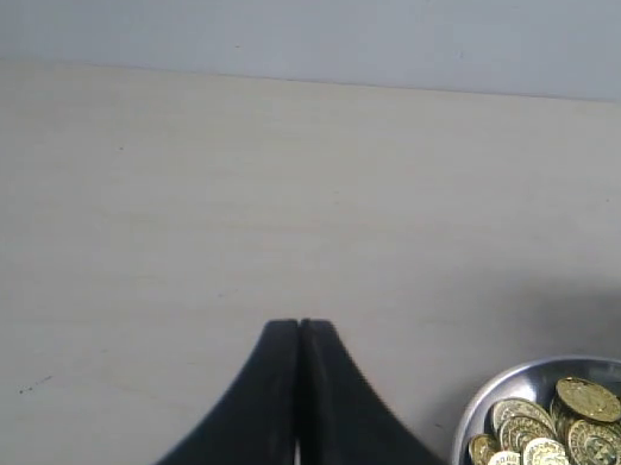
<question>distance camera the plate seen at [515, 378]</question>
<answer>Estimated at 0.330 m.</answer>
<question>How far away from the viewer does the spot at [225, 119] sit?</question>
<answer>It's about 0.568 m away.</answer>
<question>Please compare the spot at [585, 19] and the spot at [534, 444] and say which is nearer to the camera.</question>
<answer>The spot at [534, 444] is in front.</answer>
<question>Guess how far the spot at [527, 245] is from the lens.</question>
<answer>0.451 m, roughly.</answer>
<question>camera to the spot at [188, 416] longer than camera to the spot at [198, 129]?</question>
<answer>no</answer>
